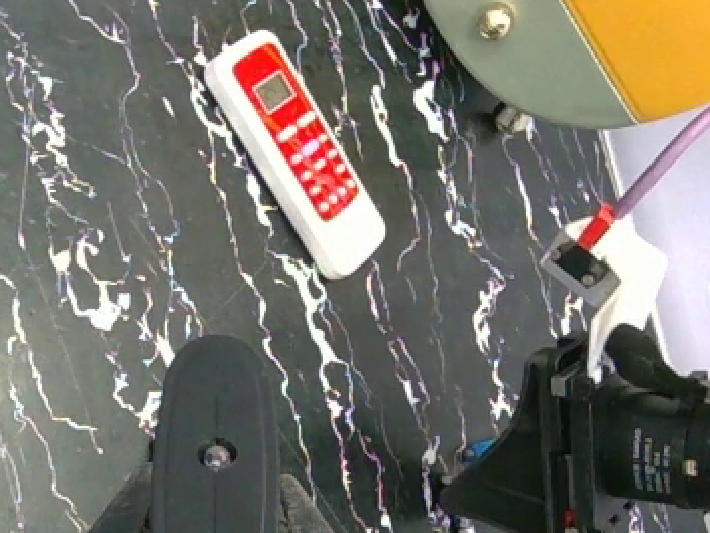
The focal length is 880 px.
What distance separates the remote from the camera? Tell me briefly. Roughly 45.2 cm.
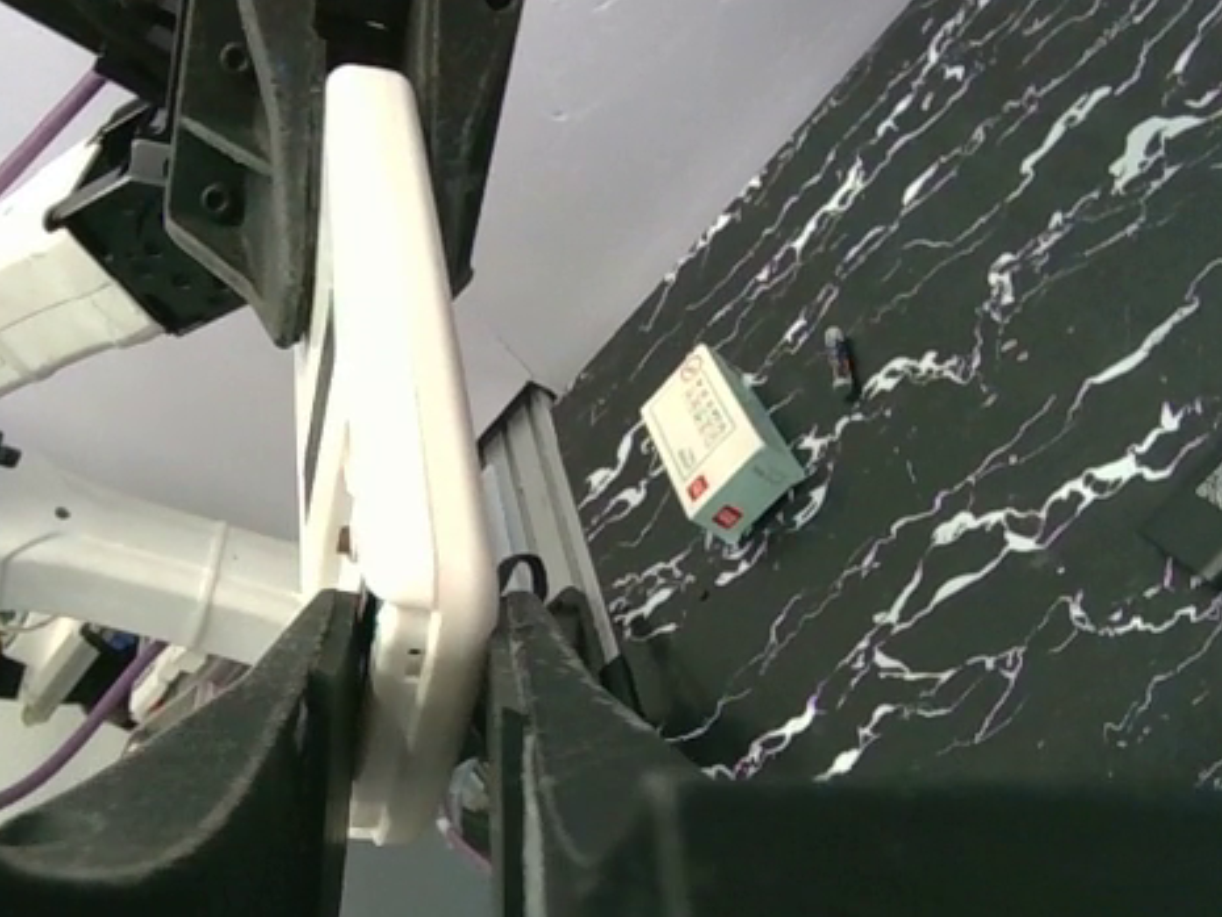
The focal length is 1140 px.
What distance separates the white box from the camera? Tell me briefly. Roughly 59.5 cm.
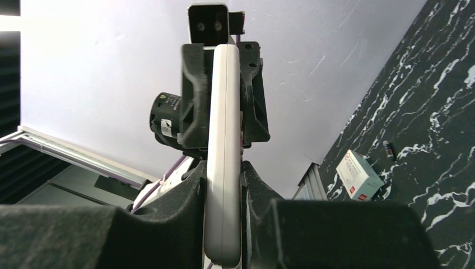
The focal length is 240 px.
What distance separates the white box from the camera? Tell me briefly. Roughly 45.1 cm.
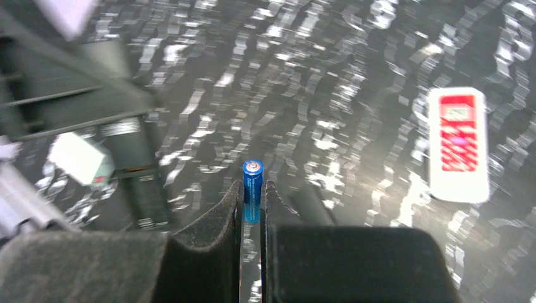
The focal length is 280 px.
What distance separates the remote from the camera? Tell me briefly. Roughly 33.1 cm.
